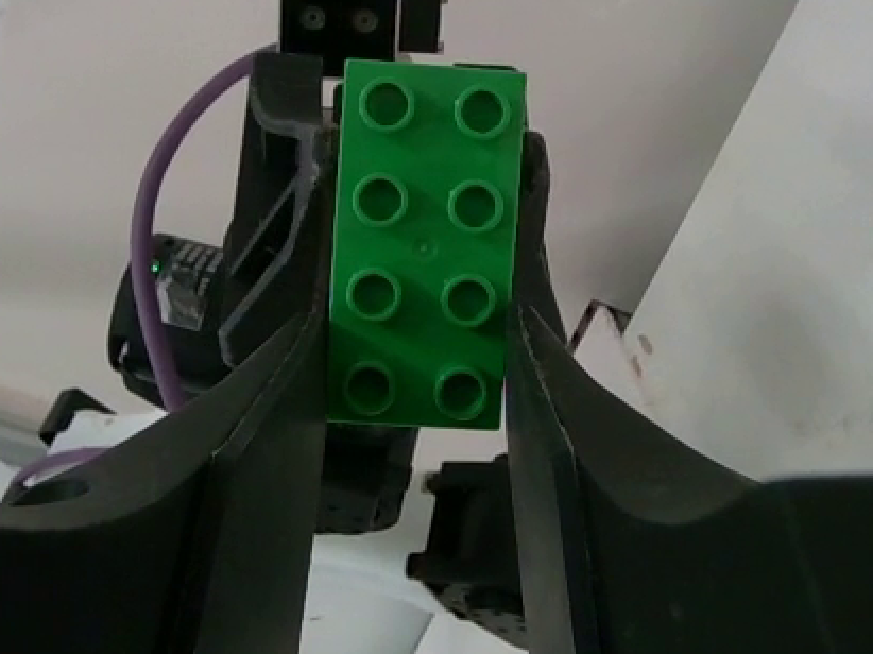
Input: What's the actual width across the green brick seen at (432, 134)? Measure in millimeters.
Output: approximately 31 mm
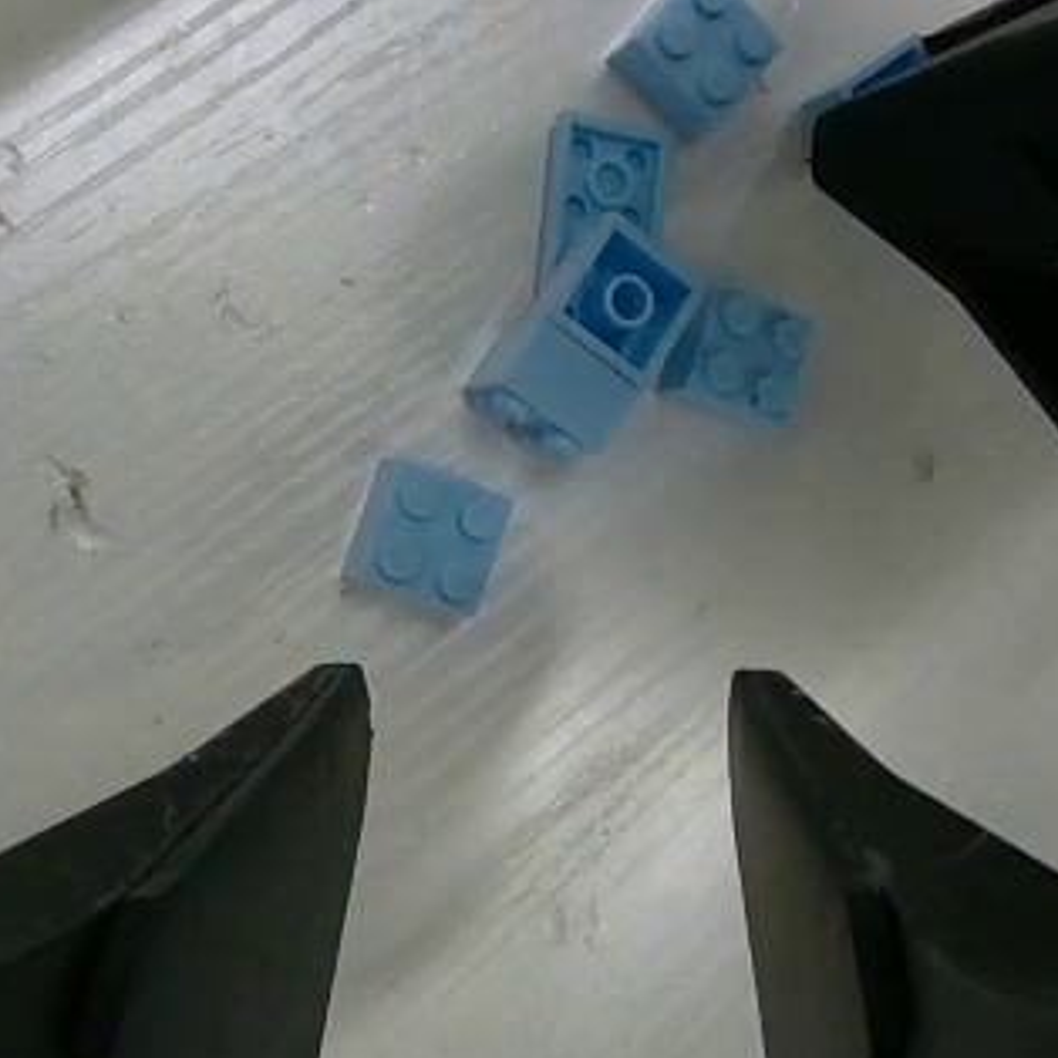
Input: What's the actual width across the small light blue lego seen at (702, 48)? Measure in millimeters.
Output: approximately 18 mm
